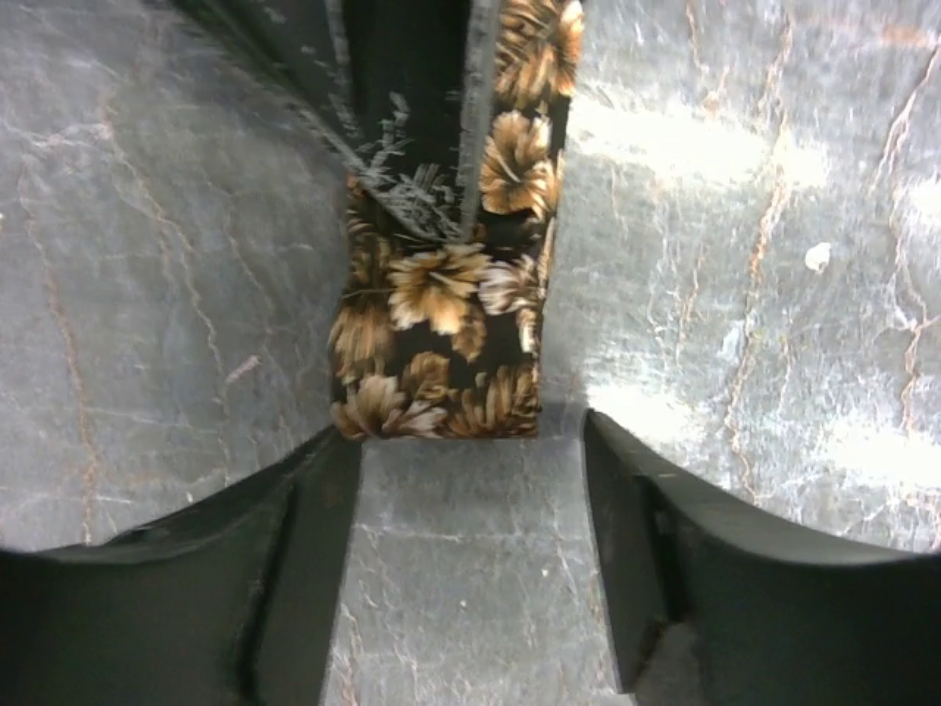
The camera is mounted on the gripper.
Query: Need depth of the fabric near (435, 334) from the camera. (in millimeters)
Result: 110
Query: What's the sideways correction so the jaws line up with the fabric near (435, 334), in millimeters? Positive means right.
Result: -6
